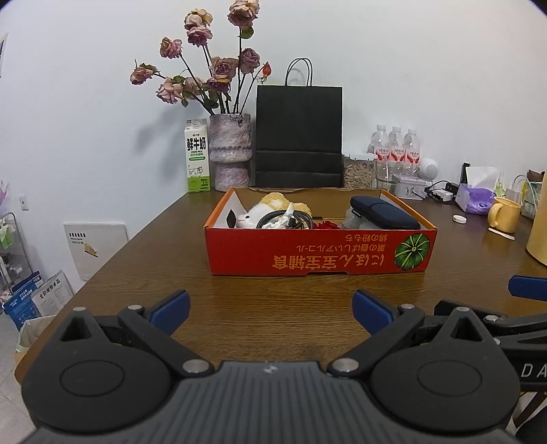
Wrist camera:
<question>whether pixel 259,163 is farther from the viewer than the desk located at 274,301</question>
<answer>Yes</answer>
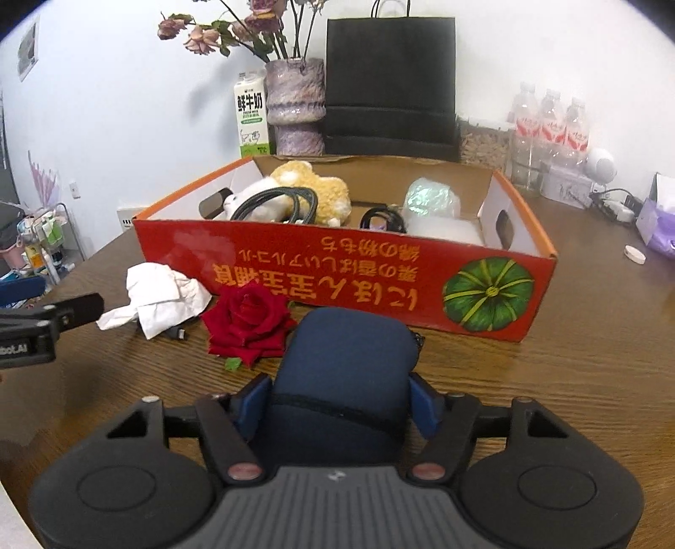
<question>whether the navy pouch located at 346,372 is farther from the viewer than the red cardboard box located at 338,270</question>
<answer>No</answer>
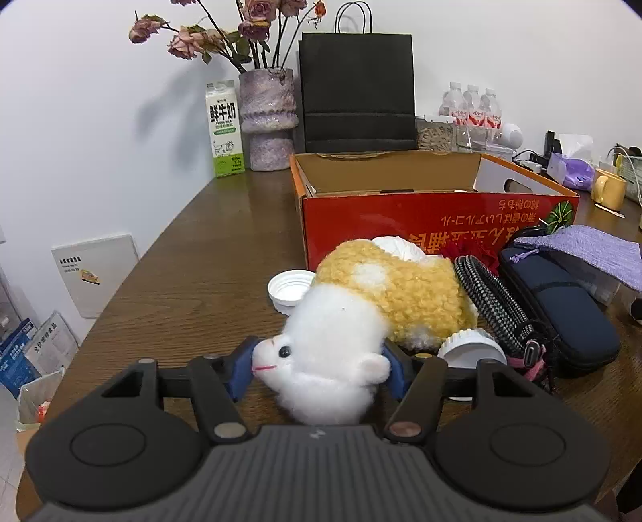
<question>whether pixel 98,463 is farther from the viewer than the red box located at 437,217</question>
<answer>No</answer>
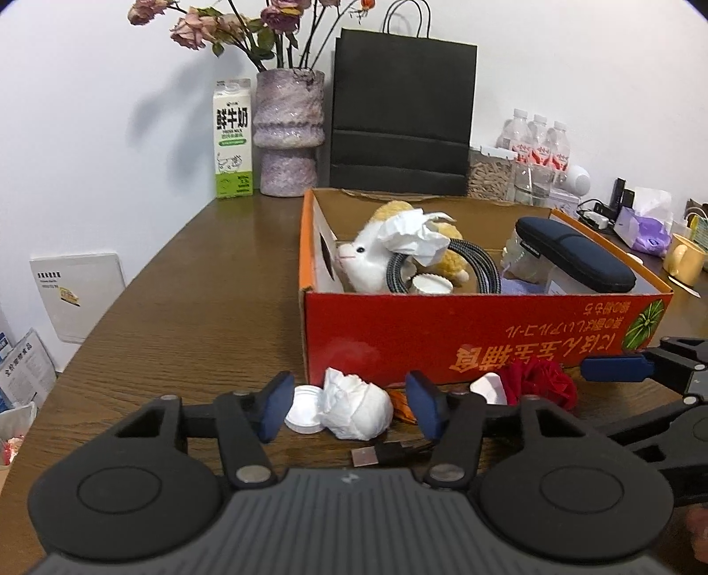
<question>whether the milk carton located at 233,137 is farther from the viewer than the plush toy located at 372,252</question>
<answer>Yes</answer>
